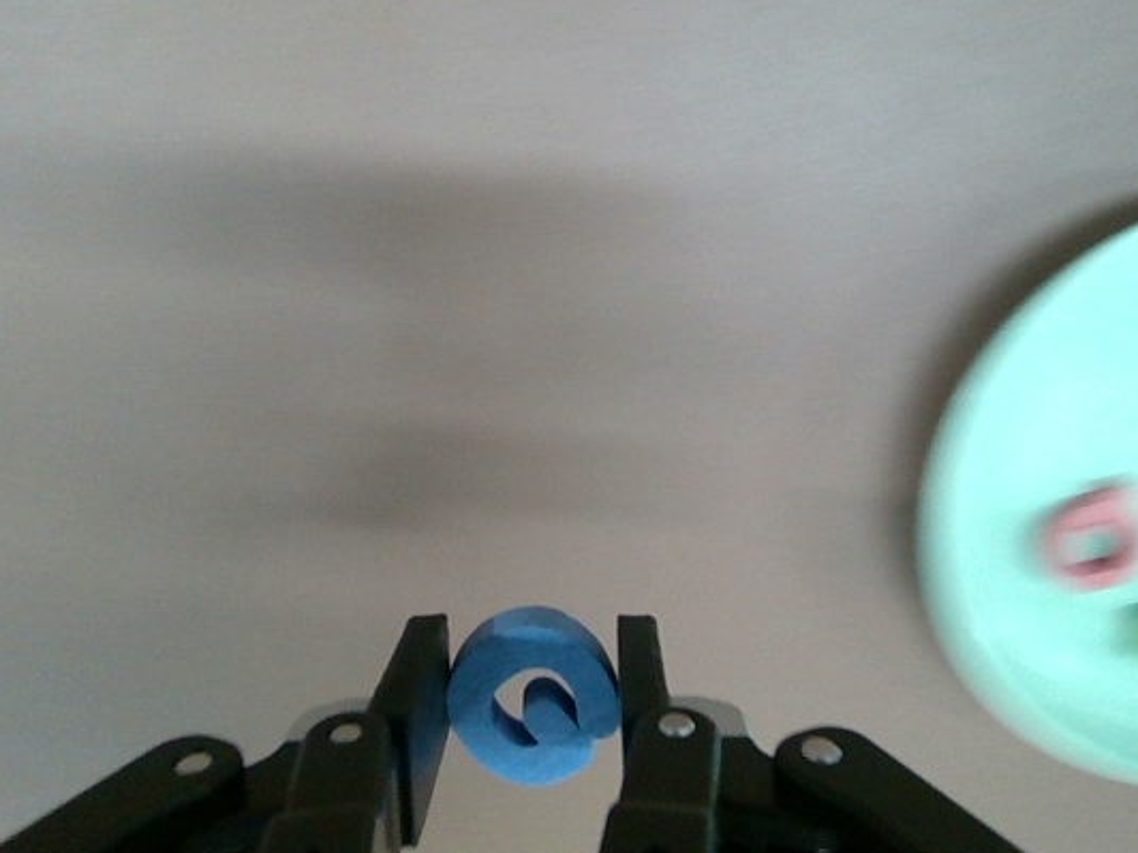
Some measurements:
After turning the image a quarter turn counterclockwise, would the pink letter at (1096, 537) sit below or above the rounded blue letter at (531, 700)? Above.
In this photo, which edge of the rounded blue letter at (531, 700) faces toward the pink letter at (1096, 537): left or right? Right.
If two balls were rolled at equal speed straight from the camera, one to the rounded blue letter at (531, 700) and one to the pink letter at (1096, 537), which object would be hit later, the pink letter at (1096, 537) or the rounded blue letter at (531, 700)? The pink letter.
